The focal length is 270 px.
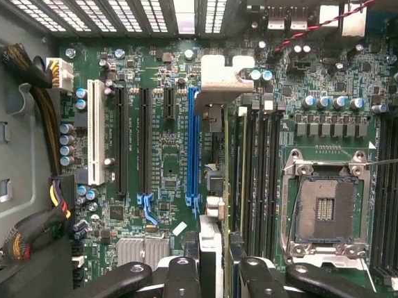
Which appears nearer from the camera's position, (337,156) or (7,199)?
(7,199)

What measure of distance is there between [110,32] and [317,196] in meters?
0.219

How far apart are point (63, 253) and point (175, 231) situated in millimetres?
90

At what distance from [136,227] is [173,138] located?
8.5 centimetres

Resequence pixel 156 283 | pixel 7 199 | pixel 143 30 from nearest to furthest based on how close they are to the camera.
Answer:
pixel 156 283 < pixel 7 199 < pixel 143 30

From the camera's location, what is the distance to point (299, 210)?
0.236 metres

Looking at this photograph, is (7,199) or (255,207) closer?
(7,199)

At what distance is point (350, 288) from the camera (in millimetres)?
87

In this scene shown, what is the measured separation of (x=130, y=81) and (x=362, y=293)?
0.692ft

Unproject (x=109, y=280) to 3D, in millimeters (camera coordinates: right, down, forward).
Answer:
(-30, 44, 88)

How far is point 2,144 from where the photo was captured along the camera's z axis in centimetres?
17.6

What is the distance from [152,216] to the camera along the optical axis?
237mm

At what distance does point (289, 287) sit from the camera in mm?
94

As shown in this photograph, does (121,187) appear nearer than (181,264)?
No

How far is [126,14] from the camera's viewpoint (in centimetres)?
18.8

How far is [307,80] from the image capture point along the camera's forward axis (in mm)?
234

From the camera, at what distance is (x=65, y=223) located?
20.9 centimetres

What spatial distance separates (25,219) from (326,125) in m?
0.234

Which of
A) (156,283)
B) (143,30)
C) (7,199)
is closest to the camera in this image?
(156,283)

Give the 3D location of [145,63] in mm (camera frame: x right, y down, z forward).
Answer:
(-46, -72, 233)

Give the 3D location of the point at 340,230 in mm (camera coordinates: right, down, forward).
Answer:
(124, 71, 237)

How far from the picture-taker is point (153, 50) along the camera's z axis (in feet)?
0.762

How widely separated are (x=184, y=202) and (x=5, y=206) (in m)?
0.131
